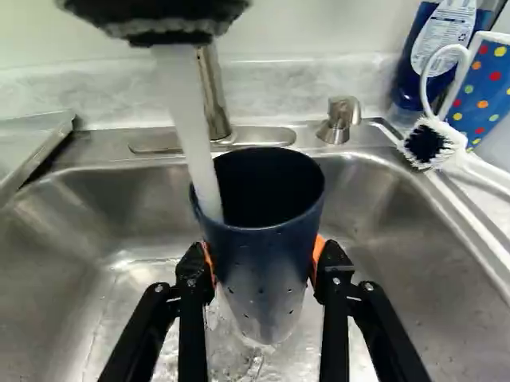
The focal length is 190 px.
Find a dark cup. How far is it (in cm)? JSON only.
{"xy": [272, 186], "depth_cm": 13.3}
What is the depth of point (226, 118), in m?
0.275
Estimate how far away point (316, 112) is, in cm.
36.2
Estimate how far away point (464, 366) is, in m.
0.187
